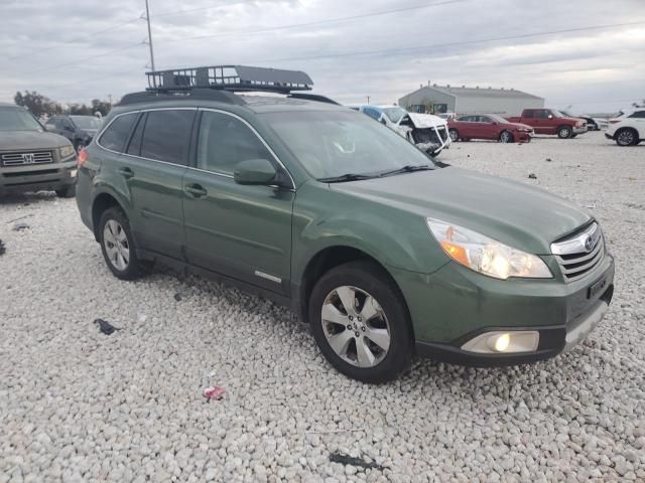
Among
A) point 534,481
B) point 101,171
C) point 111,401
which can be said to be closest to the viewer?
point 534,481

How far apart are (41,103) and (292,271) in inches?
2939

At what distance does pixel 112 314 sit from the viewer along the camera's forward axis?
4.22 meters

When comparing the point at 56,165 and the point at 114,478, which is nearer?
the point at 114,478

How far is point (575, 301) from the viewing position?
266cm

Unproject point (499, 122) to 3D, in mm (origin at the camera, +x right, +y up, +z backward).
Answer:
(9106, 6149, -25031)

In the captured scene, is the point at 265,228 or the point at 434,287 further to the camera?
the point at 265,228

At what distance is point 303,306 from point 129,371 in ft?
4.13

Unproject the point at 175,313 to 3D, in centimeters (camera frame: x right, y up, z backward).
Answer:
(-127, -63, -422)

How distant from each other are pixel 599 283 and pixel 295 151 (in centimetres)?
212

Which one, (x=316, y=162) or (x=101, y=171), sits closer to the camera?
(x=316, y=162)

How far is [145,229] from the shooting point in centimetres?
448

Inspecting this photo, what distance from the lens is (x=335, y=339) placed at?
3168 millimetres

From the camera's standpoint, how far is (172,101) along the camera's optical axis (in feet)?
14.3

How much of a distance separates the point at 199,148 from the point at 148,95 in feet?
4.06

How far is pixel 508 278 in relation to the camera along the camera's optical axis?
2.54 m

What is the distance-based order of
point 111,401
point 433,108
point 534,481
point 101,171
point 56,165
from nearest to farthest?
point 534,481, point 111,401, point 101,171, point 56,165, point 433,108

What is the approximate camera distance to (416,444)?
103 inches

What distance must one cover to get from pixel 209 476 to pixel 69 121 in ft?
59.7

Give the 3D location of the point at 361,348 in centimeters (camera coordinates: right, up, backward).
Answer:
(24, -67, -304)

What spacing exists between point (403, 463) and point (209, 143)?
9.01 feet

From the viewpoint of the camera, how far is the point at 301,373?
10.7ft

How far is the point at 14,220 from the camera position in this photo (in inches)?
310
